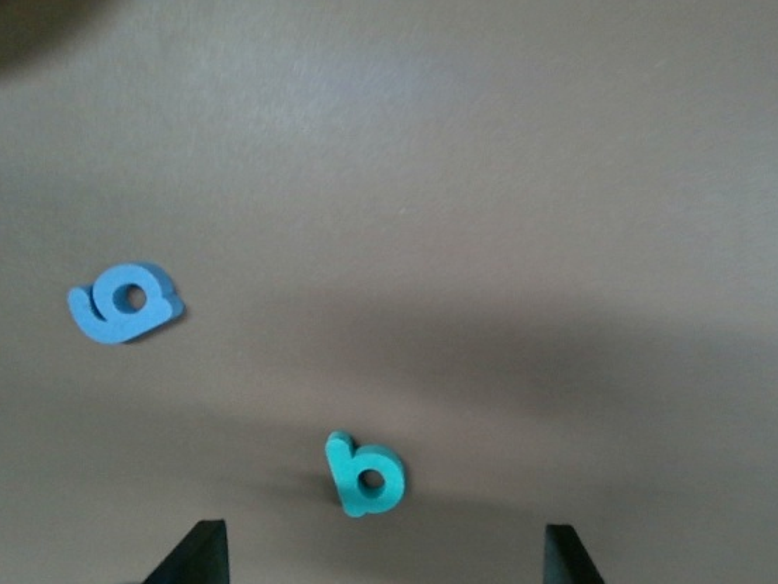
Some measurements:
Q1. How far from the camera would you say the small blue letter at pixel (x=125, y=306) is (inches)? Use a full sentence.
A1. The camera is separated from the small blue letter at pixel (x=125, y=306) by 7.4 inches.

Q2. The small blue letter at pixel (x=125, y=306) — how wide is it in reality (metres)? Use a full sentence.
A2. For the small blue letter at pixel (x=125, y=306), the width is 0.024 metres.

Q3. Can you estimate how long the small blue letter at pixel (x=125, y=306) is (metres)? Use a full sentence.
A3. From one end to the other, the small blue letter at pixel (x=125, y=306) is roughly 0.034 metres.

